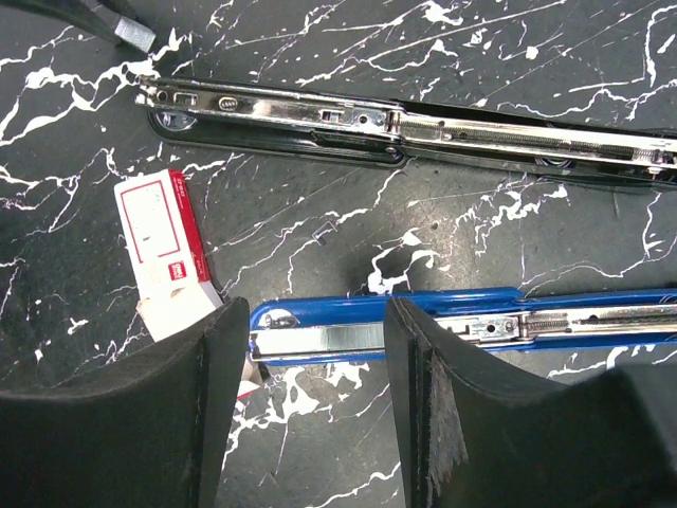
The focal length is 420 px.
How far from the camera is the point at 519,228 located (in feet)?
0.728

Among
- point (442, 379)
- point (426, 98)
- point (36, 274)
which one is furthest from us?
point (36, 274)

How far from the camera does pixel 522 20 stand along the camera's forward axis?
0.221 metres

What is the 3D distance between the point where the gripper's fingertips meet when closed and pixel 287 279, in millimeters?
95

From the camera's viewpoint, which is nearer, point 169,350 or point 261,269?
point 169,350

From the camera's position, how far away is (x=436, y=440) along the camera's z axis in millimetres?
86

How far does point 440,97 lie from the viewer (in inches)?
8.96

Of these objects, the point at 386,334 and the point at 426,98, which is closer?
the point at 386,334

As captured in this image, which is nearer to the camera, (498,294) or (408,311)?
(408,311)

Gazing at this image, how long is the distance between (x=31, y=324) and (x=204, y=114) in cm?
18.3

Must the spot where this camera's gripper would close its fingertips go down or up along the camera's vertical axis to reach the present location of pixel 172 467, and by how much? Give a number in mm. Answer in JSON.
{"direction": "down", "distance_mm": 22}

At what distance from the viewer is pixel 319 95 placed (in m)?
0.210

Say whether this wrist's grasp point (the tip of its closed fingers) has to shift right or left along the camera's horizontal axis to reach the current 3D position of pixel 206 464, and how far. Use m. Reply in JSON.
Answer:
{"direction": "left", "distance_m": 0.023}

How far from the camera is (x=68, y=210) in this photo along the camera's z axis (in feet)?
0.865

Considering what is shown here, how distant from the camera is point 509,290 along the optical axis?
219 millimetres

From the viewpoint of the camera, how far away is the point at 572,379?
21.8 cm

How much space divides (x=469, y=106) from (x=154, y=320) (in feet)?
0.705

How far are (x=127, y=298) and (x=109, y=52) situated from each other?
155 mm

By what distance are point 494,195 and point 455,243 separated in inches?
1.31

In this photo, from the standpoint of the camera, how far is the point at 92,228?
261 mm

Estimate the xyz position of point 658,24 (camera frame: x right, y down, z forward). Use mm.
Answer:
(163, -119, 211)

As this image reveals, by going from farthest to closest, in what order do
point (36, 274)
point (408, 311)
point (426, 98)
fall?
point (36, 274), point (426, 98), point (408, 311)

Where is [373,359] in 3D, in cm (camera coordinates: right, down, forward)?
(1.8, 5.4, 22.0)

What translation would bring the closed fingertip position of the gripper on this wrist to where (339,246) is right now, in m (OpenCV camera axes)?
(0.008, -0.023, 0.088)

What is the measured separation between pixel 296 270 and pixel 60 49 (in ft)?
0.688

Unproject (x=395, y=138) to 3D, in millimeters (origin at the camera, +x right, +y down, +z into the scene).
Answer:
(28, -59, 205)

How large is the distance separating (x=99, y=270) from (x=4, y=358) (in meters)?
0.092
